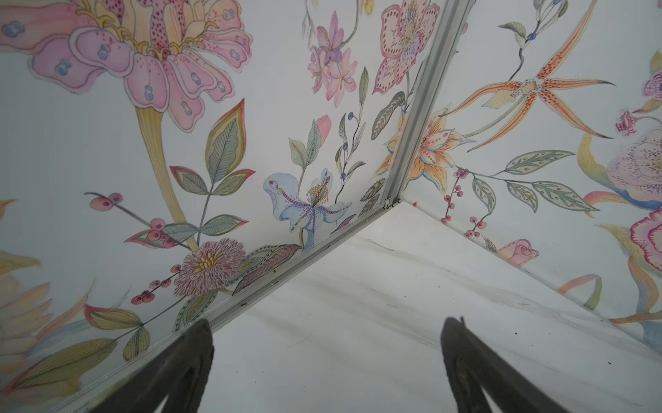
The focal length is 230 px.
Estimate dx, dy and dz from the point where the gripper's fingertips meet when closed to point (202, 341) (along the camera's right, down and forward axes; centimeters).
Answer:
(-4.7, 0.0, -0.5)

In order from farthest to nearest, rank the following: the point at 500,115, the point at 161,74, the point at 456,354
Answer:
1. the point at 500,115
2. the point at 161,74
3. the point at 456,354

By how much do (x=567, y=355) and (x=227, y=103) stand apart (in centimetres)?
51.9

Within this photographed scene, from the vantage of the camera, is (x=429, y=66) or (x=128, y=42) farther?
(x=429, y=66)

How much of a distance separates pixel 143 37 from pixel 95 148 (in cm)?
8.3

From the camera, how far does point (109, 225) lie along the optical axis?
19.9cm

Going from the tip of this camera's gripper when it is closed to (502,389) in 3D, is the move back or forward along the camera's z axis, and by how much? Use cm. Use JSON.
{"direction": "back", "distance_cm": 3.0}

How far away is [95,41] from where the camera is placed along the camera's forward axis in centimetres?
14.6

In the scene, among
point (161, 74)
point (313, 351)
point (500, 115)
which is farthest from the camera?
point (500, 115)

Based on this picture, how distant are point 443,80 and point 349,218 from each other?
1.086 feet

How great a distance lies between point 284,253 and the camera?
412 mm

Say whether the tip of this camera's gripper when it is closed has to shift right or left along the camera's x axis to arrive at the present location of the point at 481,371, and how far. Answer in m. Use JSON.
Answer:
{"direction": "right", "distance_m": 0.048}

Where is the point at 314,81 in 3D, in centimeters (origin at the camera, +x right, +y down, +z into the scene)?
(-1.6, -13.7, 28.5)

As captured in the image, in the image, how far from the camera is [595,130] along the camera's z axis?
1.171 feet

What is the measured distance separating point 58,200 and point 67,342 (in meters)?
0.14

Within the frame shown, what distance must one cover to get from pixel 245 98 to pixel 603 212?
56.1 cm

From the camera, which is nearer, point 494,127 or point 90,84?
point 90,84

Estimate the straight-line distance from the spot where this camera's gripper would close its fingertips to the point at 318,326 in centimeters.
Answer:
22.0

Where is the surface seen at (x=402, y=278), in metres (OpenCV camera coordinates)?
(0.120, 0.118, 0.375)

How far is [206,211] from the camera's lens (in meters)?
0.26

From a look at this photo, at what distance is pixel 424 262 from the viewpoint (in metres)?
0.41

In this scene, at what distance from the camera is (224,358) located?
9.78 inches

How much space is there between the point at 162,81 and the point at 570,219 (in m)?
0.60

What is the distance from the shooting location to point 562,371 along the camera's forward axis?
11.75 inches

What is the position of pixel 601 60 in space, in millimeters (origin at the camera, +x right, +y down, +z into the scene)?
(394, -189, 334)

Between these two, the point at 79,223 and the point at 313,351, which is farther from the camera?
the point at 313,351

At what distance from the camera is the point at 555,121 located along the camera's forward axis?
38.2 centimetres
